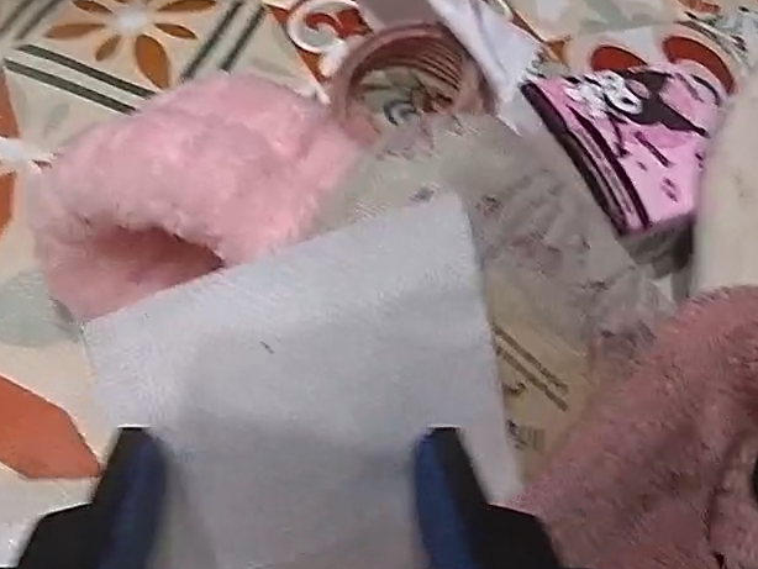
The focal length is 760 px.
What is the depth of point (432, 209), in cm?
12.1
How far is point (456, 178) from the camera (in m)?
0.13
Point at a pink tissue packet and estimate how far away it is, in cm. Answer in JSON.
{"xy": [635, 132], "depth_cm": 19.1}
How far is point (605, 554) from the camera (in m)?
0.12
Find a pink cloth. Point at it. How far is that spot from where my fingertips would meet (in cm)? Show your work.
Where the fingertips would meet: pixel (285, 454), depth: about 13.1 cm
Pink cloth: pixel (222, 170), depth: about 13.3 cm
Ahead = object depth - fingertip depth = 13.3 - 13.1 = 0.2 cm
Right of the fingertips: about -1.1 cm
Down from the fingertips: about -5.0 cm
Distance = sqrt(ahead^2 + right^2 + down^2) = sqrt(0.2^2 + (-1.1)^2 + (-5.0)^2) = 5.1 cm
